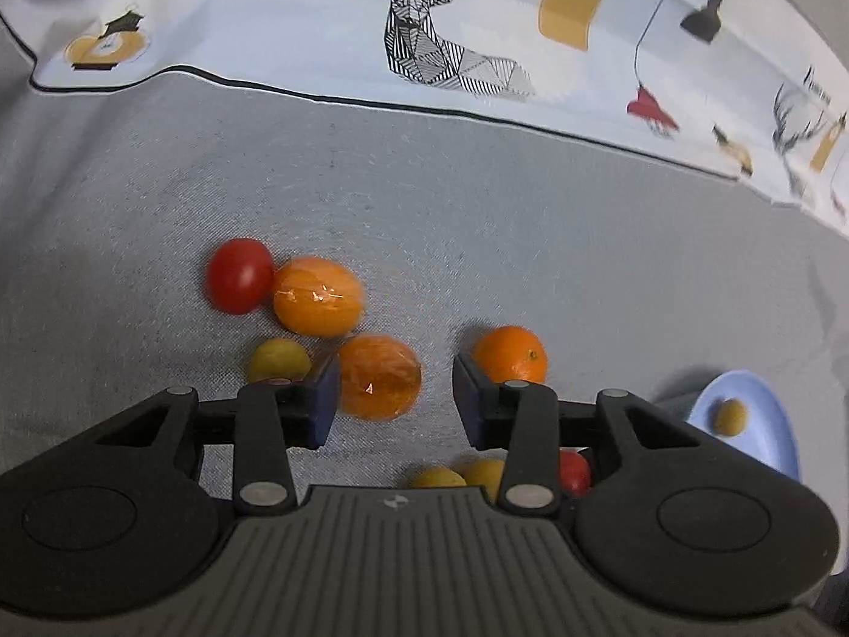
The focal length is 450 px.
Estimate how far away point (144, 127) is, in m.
0.215
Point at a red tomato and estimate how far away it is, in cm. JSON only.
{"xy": [240, 267], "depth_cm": 18.4}
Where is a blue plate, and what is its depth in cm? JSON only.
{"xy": [767, 440], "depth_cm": 25.8}
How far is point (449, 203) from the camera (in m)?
0.267
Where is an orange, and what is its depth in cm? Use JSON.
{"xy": [318, 298], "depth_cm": 18.7}
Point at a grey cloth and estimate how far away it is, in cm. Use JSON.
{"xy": [75, 218], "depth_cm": 18.6}
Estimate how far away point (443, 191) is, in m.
0.269
